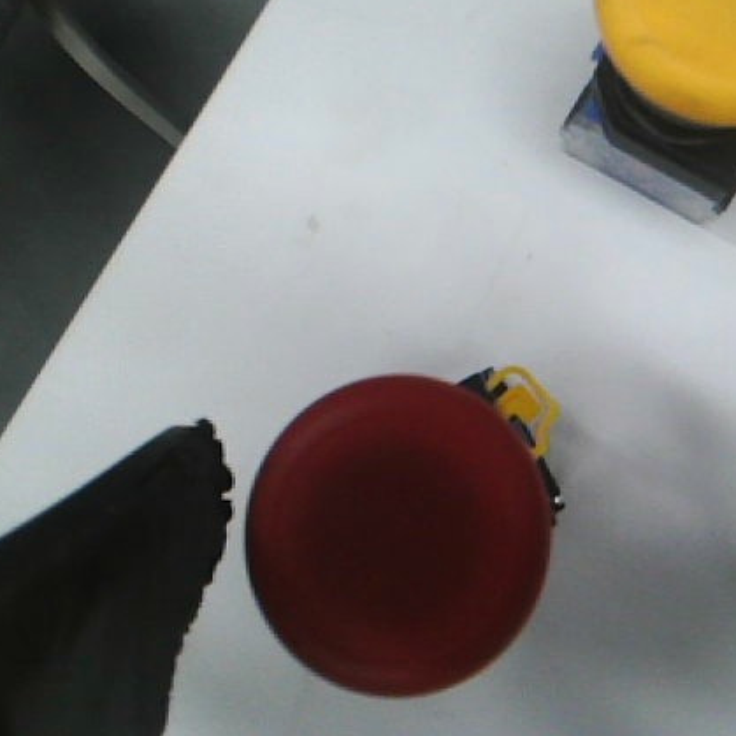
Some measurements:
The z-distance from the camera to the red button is 0.106 m.
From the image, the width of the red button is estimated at 0.037 m.
